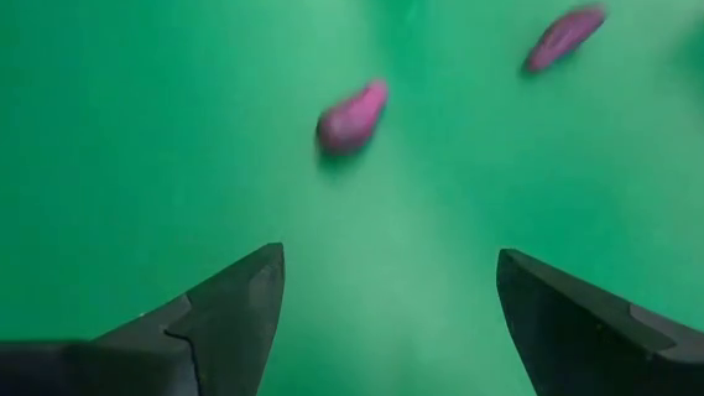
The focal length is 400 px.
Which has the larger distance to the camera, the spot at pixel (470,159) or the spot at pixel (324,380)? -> spot at pixel (470,159)
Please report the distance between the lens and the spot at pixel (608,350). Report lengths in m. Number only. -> 0.07
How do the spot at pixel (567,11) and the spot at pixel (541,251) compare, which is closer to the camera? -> spot at pixel (541,251)
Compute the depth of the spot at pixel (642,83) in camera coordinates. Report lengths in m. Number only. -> 0.25
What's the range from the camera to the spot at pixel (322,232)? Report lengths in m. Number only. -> 0.21
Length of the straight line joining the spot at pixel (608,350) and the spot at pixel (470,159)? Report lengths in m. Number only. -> 0.17
